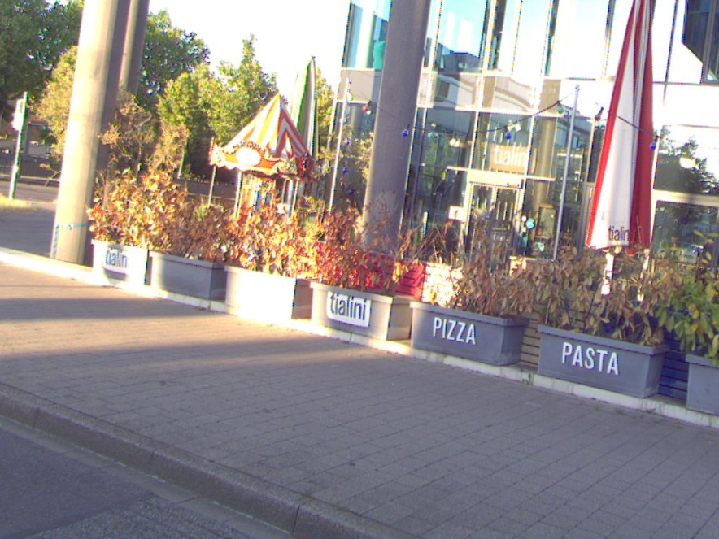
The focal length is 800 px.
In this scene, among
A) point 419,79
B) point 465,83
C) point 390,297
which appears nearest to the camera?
point 390,297

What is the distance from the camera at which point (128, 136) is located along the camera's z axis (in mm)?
12466

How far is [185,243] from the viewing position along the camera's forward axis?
9505mm

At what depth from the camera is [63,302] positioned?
896 cm

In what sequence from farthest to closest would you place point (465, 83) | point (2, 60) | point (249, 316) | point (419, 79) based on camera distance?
point (2, 60), point (465, 83), point (419, 79), point (249, 316)

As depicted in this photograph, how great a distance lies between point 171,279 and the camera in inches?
377

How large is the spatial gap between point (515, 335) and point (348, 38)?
13705 millimetres

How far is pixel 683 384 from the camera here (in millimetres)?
7145

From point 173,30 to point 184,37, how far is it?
3348 mm

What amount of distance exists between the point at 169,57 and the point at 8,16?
43.8ft

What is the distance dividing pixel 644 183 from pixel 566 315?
4147mm

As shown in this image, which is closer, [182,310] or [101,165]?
[182,310]

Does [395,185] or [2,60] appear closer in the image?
[395,185]

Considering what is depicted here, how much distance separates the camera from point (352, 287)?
826 cm

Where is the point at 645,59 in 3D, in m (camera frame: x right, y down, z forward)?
(3.78, -2.66, 10.10)

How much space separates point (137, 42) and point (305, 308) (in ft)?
24.5

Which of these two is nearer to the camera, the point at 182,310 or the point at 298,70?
the point at 182,310

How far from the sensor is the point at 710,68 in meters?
14.1

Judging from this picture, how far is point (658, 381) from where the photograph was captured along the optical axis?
21.1ft

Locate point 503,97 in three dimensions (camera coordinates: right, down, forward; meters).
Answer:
(3.07, -3.51, 16.69)

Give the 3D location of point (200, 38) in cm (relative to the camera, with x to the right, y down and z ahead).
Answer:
(-1528, -2173, 7968)

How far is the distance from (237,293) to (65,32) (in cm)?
6883

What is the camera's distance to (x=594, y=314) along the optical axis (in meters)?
7.01
